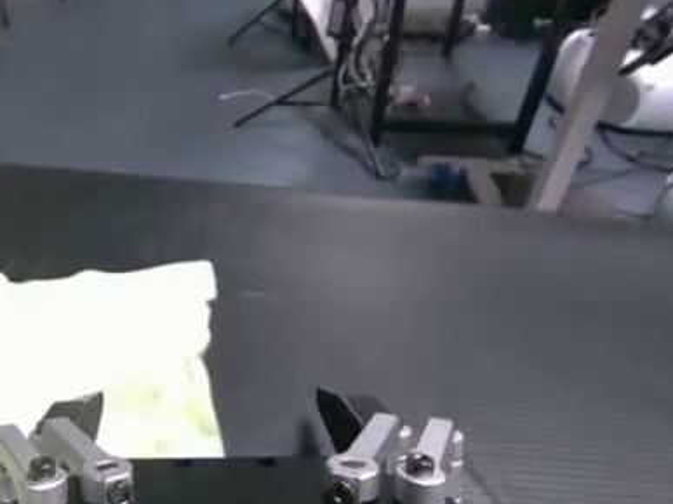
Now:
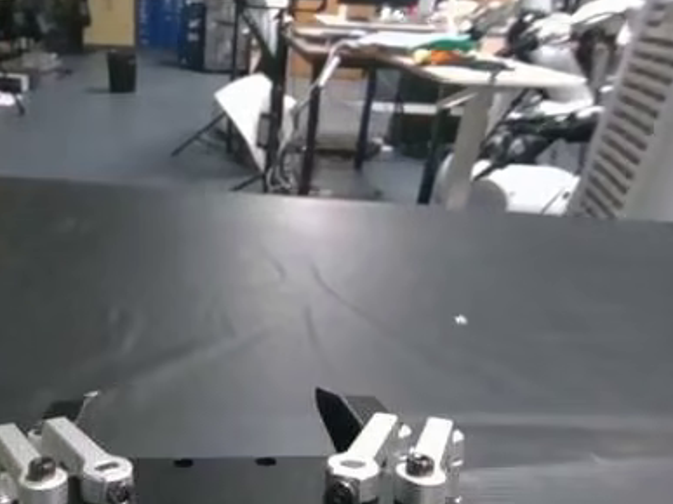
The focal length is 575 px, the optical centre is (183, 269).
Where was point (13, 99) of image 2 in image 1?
out of view
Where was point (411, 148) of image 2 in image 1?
[512, 27]
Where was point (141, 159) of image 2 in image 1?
[194, 48]
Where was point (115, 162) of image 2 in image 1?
[164, 53]
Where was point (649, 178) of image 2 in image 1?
out of view
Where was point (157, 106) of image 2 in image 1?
out of view
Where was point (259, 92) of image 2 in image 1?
out of view
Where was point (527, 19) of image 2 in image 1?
out of view
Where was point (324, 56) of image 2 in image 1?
out of view
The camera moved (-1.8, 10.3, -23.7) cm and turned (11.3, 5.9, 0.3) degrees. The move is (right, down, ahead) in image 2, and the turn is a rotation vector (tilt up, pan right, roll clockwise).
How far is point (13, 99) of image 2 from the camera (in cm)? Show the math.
Same point in image 1: out of view, so can't triangulate
Estimated depth ≈ 454.3 cm
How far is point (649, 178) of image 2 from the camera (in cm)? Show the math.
Same point in image 1: out of view, so can't triangulate
Estimated depth ≈ 95.9 cm
